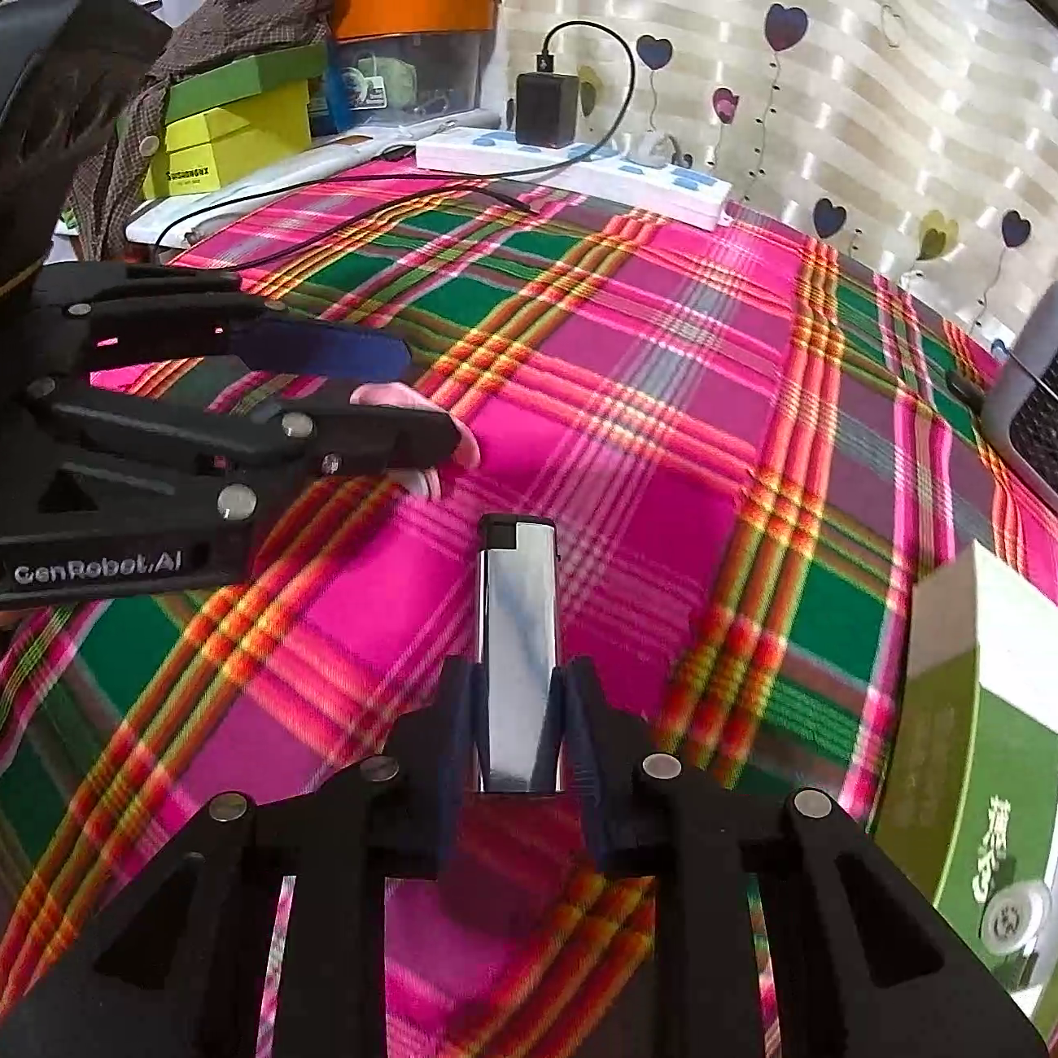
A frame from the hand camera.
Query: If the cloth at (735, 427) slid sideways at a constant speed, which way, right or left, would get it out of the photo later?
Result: left
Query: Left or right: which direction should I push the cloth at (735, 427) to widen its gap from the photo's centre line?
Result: right
